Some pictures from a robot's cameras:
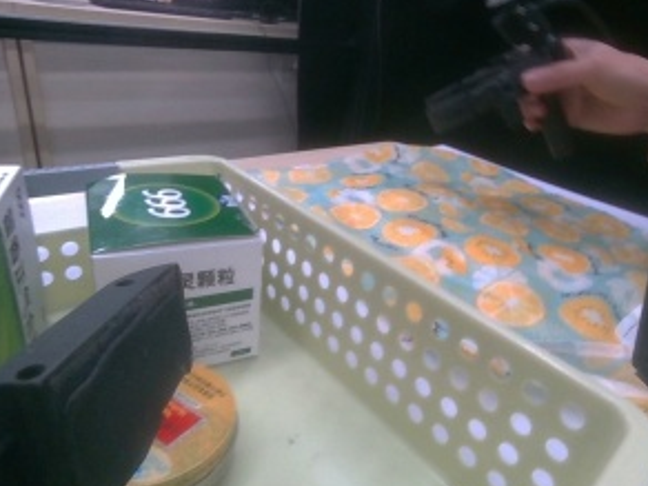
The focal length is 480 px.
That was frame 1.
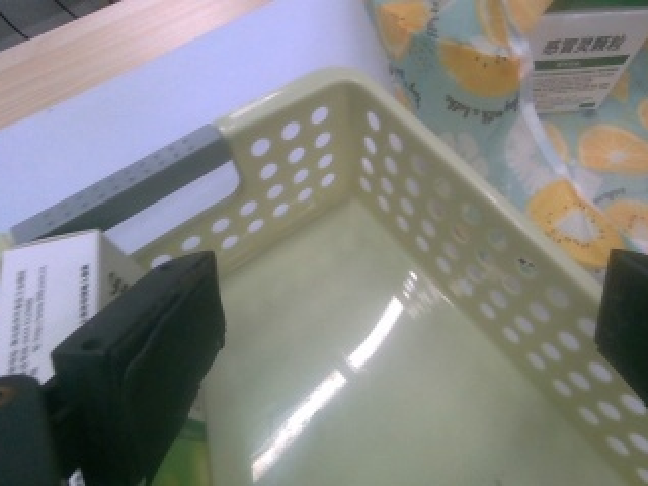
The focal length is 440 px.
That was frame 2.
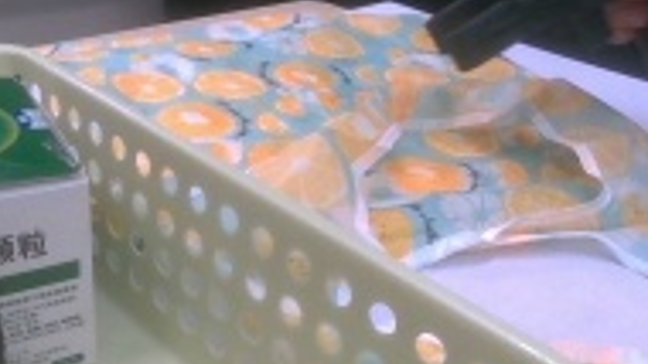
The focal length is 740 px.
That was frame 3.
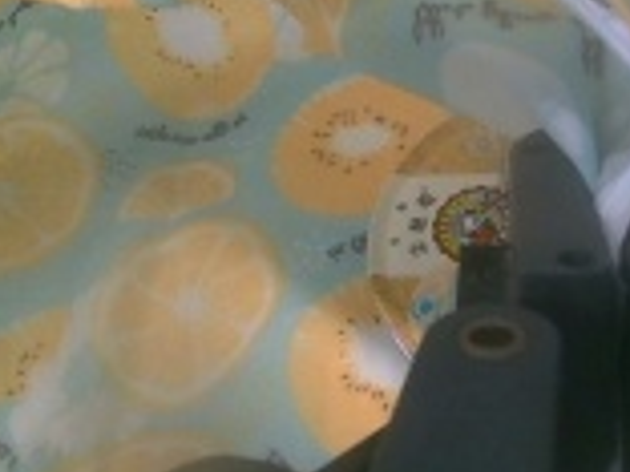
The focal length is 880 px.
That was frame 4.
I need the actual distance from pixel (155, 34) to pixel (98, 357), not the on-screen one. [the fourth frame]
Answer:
Approximately 3.2 inches.
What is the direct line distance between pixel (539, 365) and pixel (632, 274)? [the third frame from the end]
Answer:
Approximately 4.9 inches.
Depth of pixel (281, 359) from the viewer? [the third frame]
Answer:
Approximately 8.7 inches.
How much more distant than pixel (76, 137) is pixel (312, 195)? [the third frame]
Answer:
Approximately 4.0 inches.
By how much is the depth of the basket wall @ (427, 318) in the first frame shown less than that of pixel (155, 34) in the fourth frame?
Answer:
1.3 inches.
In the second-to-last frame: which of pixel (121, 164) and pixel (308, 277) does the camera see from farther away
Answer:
Pixel (121, 164).
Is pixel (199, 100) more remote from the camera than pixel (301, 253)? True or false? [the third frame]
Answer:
True.
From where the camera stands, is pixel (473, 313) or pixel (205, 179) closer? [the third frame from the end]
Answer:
Pixel (473, 313).
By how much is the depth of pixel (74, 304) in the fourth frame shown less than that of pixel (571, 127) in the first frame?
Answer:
8.4 inches.
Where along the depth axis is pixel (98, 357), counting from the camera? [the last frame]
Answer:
Approximately 8.9 inches.
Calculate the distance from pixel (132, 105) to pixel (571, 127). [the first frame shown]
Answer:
Approximately 54.6 inches.
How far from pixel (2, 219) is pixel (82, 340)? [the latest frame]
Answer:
Approximately 1.9 inches.
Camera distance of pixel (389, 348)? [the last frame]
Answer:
Approximately 7.7 inches.
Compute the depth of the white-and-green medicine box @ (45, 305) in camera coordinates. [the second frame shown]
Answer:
Approximately 5.2 inches.
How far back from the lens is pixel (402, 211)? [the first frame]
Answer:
Approximately 18.7 inches.
